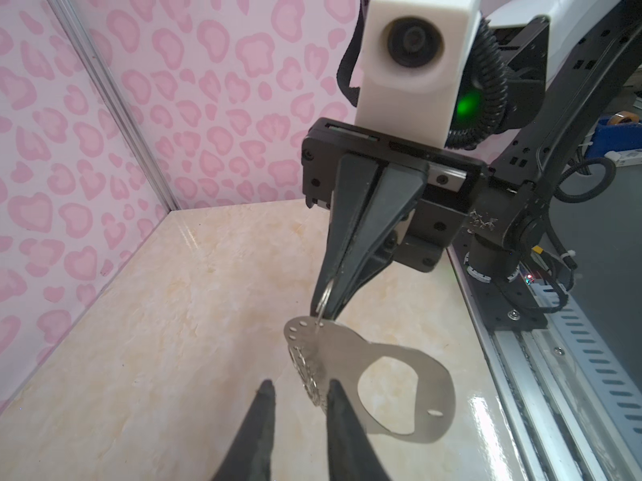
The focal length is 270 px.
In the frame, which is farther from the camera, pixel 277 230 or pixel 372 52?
pixel 277 230

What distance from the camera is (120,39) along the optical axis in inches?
22.34

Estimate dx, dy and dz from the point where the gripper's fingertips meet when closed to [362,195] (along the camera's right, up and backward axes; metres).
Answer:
(0.030, 0.072, -0.045)

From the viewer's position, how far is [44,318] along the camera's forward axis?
471 mm

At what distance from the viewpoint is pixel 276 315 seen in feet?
1.463

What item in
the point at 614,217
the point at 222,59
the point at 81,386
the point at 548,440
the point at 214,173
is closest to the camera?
the point at 548,440

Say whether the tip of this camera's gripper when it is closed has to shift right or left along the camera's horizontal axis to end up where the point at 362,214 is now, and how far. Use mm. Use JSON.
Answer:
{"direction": "right", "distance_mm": 29}

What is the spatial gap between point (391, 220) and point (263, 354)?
1.103 ft

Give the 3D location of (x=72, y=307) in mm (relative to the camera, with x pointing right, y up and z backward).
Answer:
(-521, -132, -520)

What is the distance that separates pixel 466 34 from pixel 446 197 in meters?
0.086

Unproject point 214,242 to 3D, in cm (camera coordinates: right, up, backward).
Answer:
(-25.6, -0.4, -62.5)

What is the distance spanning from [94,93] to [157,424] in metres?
0.686

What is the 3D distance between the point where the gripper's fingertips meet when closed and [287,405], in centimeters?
29.1

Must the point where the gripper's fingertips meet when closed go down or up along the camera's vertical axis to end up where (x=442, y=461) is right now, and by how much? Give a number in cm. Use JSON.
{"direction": "down", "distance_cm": 16.1}

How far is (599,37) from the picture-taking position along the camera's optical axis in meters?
0.288

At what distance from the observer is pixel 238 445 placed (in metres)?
0.064

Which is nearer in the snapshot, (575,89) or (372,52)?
(372,52)

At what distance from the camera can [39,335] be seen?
0.461 meters

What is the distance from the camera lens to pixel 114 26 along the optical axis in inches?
21.78

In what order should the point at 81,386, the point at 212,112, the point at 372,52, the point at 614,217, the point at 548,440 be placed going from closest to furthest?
the point at 372,52
the point at 548,440
the point at 81,386
the point at 614,217
the point at 212,112

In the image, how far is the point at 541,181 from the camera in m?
0.330

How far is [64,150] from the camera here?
521 mm

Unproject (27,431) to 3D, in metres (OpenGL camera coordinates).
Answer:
(-0.427, -0.260, -0.354)

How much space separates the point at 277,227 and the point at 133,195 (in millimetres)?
413

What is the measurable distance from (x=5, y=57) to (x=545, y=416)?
946mm

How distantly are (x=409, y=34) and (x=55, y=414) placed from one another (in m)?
0.592

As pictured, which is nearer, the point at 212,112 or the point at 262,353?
the point at 262,353
